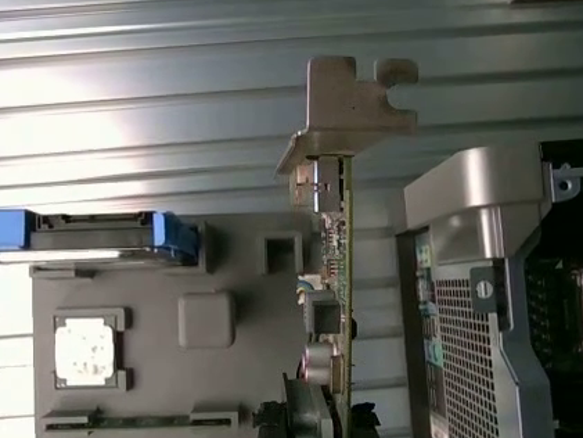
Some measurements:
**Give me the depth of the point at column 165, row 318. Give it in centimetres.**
41.8cm.

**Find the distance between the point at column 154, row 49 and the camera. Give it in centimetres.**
45.0cm.

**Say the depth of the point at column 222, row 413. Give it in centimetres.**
38.8cm.

